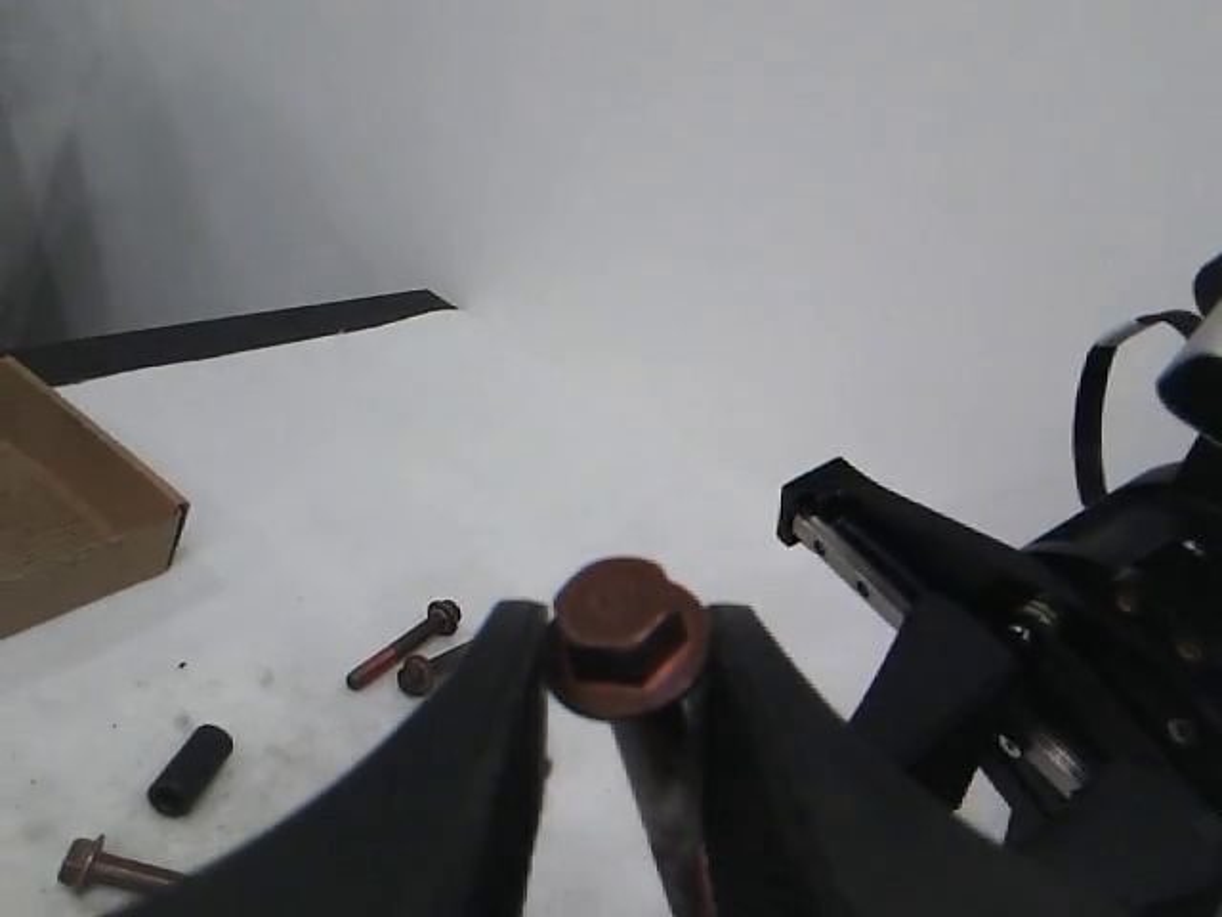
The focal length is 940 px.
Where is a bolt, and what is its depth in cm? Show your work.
Pixel: (443, 616)
Opposite edges: (360, 689), (455, 606)
Size in pixels = sqrt((455 - 360)**2 + (689 - 606)**2) = 126 px
Real size ~ 6.7 cm
Depth = focal length * real size / size in pixels = 940 * 6.7 / 126 = 50.0 cm
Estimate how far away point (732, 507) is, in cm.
75.5
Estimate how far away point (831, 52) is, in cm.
66.1
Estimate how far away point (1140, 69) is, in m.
0.561
